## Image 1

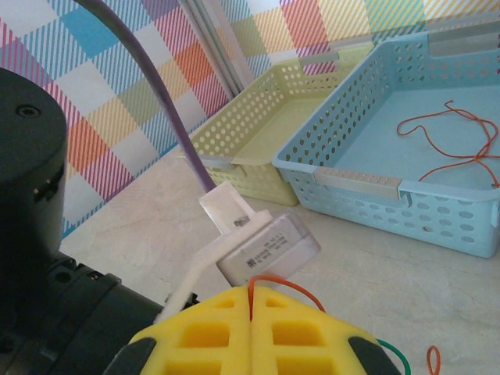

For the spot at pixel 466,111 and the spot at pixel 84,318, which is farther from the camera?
The spot at pixel 466,111
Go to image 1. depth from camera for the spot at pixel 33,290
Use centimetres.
~11.8 cm
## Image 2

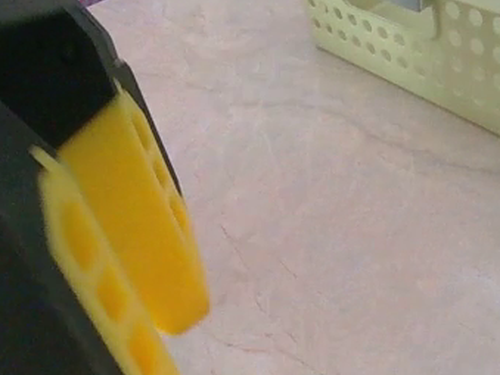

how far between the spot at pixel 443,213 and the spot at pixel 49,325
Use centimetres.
~24.0 cm
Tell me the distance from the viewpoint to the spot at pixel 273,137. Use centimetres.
~36.8 cm
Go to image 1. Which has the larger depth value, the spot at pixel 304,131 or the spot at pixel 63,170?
The spot at pixel 304,131
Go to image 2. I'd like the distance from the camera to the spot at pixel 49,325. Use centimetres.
~7.6 cm
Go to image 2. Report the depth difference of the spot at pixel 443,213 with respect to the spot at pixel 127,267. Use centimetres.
~12.9 cm
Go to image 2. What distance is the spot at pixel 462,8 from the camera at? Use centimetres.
~27.3 cm
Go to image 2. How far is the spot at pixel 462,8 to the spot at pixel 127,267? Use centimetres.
~20.7 cm
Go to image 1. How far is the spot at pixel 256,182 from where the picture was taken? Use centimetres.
~39.8 cm
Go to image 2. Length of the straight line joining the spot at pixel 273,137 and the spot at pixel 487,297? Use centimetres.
~17.4 cm
